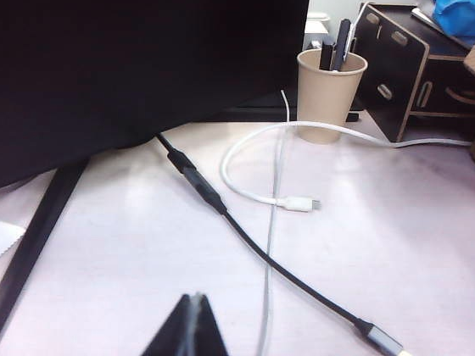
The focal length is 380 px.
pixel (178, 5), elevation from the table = 6.4 in
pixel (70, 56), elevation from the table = 5.3 in
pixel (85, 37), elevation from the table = 5.8 in
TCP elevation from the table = 5.9 in
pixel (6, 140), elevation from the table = 3.3 in
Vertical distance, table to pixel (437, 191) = 0.0 in
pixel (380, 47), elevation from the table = 3.4 in
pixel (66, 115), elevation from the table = 3.6 in
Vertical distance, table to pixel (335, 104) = 2.0 in
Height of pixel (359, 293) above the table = 0.0 in
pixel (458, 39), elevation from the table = 4.6 in
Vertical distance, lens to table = 9.2 in
